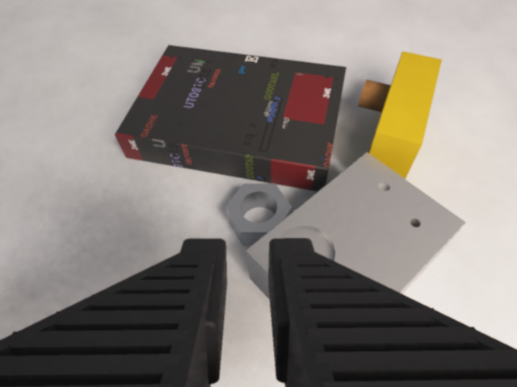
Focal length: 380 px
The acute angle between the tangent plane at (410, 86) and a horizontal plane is 0 deg.
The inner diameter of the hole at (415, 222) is 0.5 centimetres.
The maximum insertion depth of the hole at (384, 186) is 0.3 centimetres.
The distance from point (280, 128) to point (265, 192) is 4.4 centimetres.
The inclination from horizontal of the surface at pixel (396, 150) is 90 deg.
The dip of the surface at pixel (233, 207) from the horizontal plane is 0 deg.
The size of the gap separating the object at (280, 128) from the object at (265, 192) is 1.1 centimetres.
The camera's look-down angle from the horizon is 56 deg.
